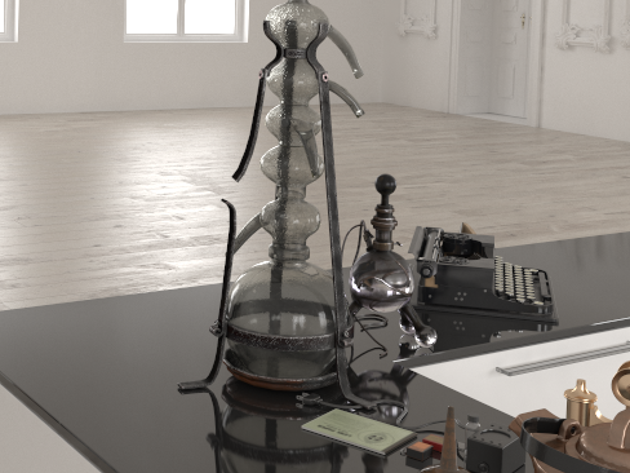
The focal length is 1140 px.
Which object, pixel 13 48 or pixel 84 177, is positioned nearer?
pixel 84 177

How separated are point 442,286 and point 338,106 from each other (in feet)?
41.9

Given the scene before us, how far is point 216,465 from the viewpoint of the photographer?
5.26ft

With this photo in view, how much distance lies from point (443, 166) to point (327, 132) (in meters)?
8.59

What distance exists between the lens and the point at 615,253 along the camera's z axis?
9.89 feet

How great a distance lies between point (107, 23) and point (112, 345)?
11.7m

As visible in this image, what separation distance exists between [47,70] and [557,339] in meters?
11.3

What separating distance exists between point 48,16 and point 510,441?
11.9 m

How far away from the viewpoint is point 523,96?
14.5 metres

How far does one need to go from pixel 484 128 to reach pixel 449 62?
1694mm

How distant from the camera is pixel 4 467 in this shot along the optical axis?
6.27 ft

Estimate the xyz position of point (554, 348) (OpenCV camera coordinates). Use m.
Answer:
(0.46, 0.21, 2.32)

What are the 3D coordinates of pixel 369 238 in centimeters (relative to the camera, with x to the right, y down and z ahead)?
(10, 0, 217)

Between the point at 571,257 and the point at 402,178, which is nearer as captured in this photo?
the point at 571,257

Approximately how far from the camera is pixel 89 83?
13.2 meters

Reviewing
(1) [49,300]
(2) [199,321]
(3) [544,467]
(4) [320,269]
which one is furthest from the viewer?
(1) [49,300]

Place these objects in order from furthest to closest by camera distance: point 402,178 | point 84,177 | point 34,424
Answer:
point 402,178, point 84,177, point 34,424

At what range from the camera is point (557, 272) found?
2792 mm

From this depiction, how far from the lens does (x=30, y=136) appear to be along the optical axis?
11.0 metres

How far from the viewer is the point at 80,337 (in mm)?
2099

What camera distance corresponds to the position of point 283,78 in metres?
1.82

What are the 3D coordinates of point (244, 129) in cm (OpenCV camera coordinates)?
(-75, -113, 1224)

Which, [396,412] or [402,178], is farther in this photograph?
[402,178]
